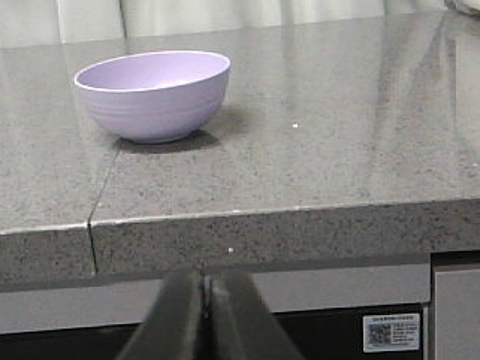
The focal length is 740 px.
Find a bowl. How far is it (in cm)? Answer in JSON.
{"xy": [151, 97], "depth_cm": 57.4}
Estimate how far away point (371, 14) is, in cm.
107.9
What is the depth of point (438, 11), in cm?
106.5
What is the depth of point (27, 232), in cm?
48.9
